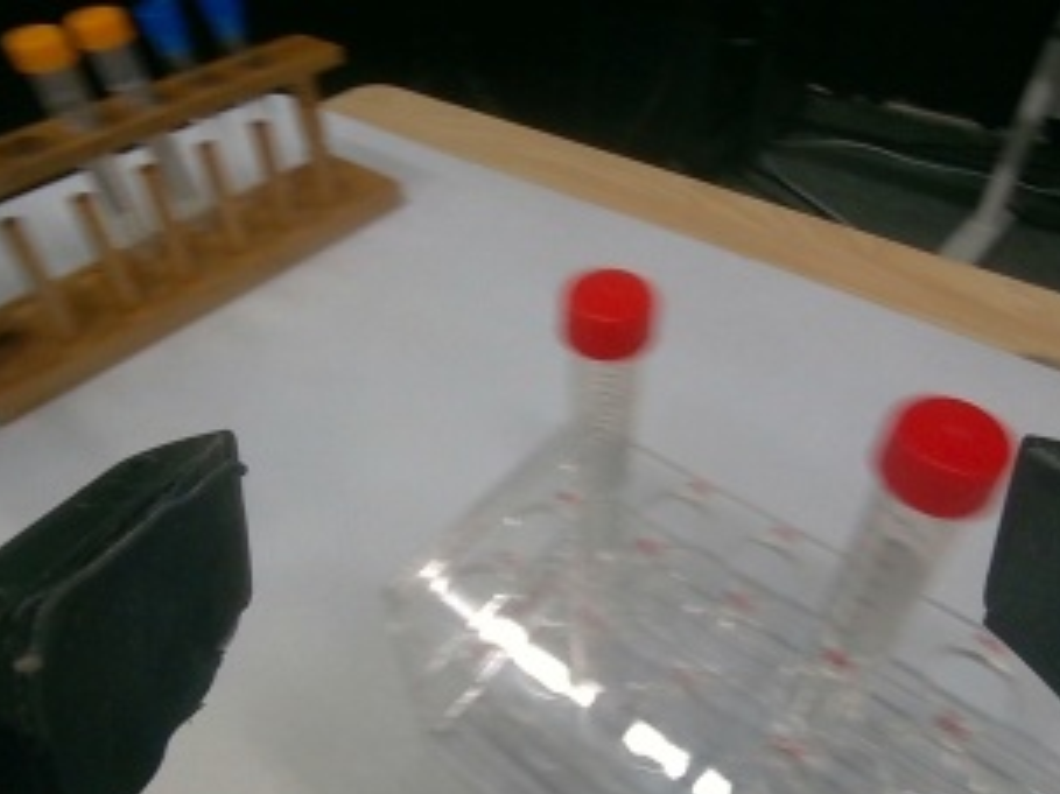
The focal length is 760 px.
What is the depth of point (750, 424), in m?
0.310
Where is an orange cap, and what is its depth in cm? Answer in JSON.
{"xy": [36, 43], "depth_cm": 30.3}
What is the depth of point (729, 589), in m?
0.176
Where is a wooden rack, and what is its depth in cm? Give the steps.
Location: (22, 351)
Opposite edges: (74, 126), (159, 333)
Span in the image = sqrt((159 - 74)^2 + (333 - 126)^2) = 224 px
Real span ≈ 9.6 cm
Distance from the camera = focal length * real span / span in the image = 760 * 9.6 / 224 = 32.6 cm
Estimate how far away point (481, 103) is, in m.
1.578
